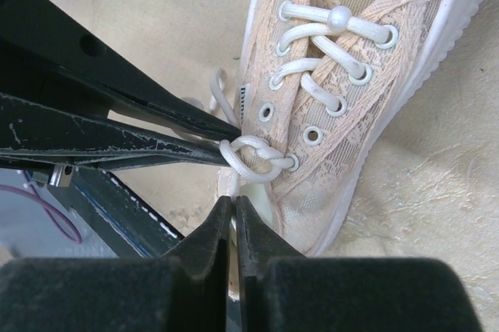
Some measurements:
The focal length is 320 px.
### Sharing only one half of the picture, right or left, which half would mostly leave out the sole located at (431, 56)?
left

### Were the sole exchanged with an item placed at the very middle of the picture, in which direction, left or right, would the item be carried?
right

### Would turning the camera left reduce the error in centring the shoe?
no

